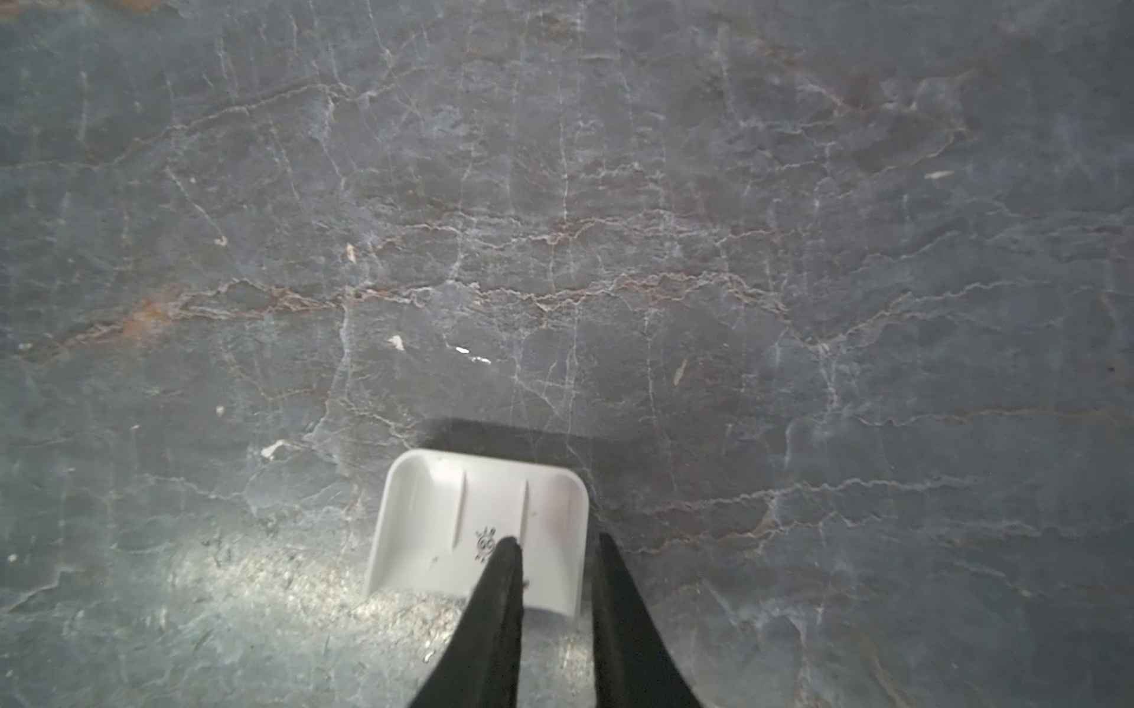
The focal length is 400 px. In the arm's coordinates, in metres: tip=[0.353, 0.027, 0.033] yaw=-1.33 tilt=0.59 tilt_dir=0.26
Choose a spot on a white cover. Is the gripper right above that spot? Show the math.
White cover: pixel (479, 521)
Spot straight below the gripper: (554, 535)
Error right in the image ≈ -0.022 m
Error up in the image ≈ 0.004 m
Image right, in the arm's axes = (cos(yaw), sin(yaw)) = (cos(-1.33), sin(-1.33)) = (0.238, -0.971)
Image up, in the arm's axes = (-sin(yaw), cos(yaw)) = (0.971, 0.238)
Move = error right · image right + error up · image up = -0.022 · (0.238, -0.971) + 0.004 · (0.971, 0.238) = (-0.001, 0.022) m
Target = tip + move = (0.353, 0.027) + (-0.001, 0.022) = (0.352, 0.049) m
Length of the move = √((-0.001)² + 0.022²) = 0.022 m
Lined up (within 0.02 m)? 0.022 ≥ 0.02, so no
